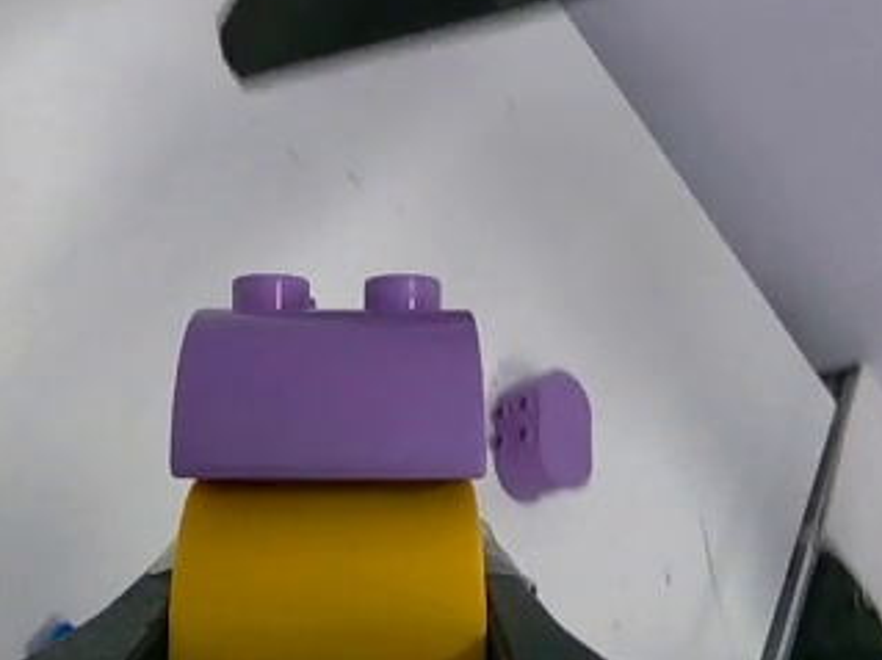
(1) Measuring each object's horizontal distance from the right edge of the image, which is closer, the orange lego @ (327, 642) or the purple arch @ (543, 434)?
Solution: The purple arch
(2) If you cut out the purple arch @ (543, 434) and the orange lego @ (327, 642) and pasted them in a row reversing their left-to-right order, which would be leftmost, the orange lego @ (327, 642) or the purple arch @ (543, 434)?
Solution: The purple arch
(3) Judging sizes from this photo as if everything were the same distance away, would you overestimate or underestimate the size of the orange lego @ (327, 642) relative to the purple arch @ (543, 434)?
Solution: Overestimate
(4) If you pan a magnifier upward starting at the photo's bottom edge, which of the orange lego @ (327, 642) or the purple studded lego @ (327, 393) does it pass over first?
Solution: The orange lego
